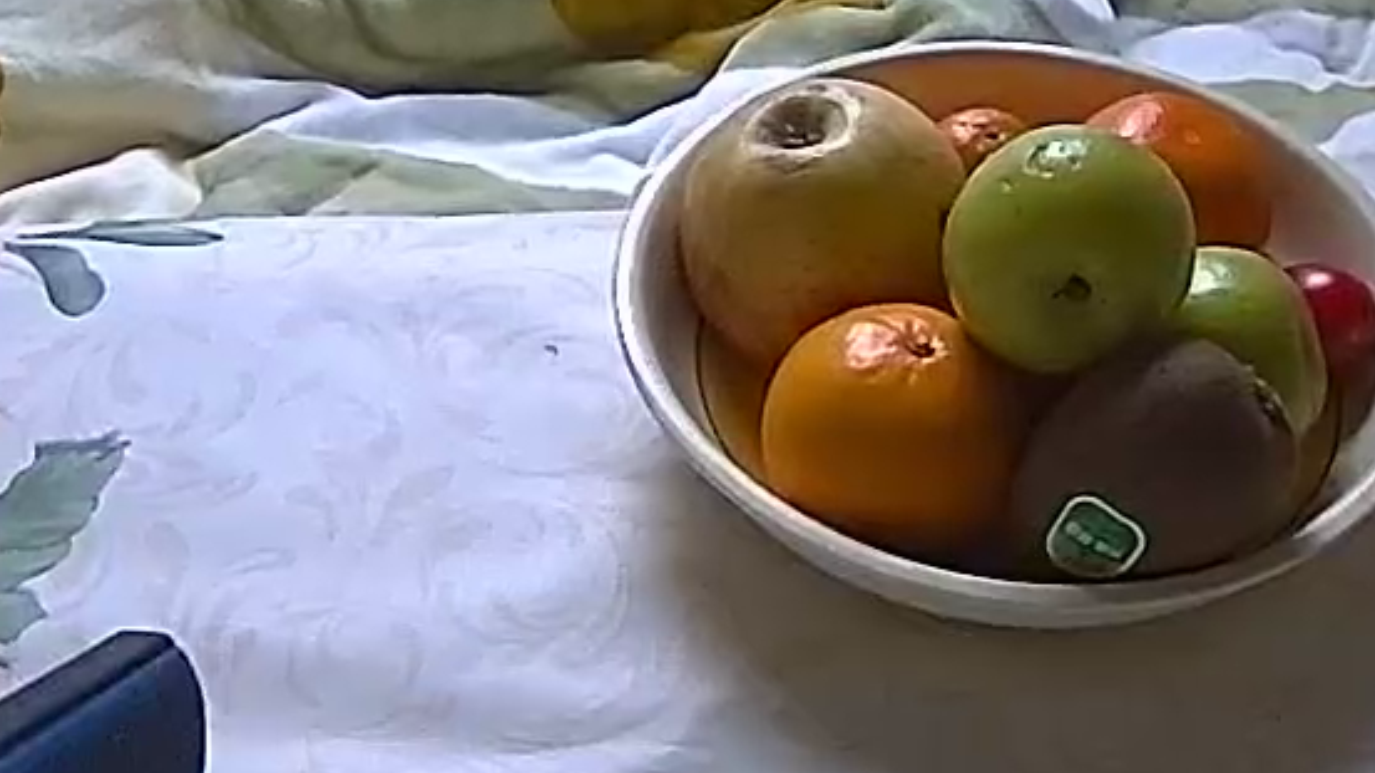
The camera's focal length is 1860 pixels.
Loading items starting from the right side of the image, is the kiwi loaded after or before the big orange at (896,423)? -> before
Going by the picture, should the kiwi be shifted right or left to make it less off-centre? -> left
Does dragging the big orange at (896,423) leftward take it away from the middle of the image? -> no
